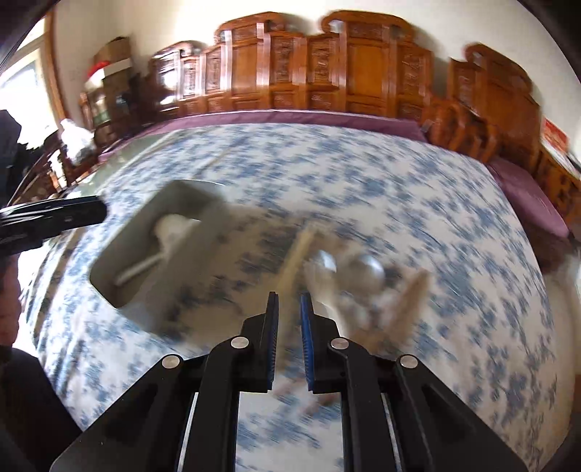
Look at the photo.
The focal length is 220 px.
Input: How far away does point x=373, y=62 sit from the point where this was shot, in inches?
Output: 31.6 inches
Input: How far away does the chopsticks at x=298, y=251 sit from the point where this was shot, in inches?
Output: 10.0 inches
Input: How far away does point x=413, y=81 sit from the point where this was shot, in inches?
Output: 30.9 inches
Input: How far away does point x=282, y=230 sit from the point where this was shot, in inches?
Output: 11.7 inches
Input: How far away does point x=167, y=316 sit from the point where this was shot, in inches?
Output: 8.6 inches
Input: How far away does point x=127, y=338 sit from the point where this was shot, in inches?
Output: 7.8 inches
